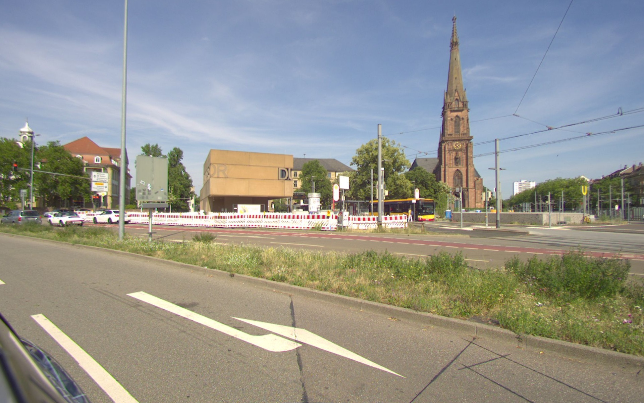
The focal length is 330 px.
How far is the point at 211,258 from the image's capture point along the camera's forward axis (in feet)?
31.1

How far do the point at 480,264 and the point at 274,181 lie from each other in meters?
29.8

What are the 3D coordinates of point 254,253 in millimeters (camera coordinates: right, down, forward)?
(-1785, 1461, 9517)

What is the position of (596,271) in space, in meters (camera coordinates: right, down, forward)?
(4.24, 1.05, 5.08)

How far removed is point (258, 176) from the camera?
36793 mm

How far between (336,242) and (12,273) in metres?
10.7

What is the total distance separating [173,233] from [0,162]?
87037 mm

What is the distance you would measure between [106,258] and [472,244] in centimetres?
1365

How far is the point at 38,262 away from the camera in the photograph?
9248 mm

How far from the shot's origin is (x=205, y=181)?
140 feet

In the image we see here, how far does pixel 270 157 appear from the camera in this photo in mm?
37414

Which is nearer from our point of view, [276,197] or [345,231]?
[345,231]

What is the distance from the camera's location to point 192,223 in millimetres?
30624

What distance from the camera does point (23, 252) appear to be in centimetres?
1185

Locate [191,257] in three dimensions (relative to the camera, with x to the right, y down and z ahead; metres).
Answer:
(-3.55, 1.56, 9.48)

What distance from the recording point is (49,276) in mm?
7381

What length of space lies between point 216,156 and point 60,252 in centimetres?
2457

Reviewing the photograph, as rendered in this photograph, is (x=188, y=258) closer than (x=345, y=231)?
Yes

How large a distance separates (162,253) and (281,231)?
12492mm

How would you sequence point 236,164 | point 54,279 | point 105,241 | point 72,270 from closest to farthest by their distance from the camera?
point 54,279, point 72,270, point 105,241, point 236,164

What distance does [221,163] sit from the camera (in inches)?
1394

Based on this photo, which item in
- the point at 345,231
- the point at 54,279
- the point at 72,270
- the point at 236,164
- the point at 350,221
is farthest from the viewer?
the point at 236,164

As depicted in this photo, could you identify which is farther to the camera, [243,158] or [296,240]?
[243,158]
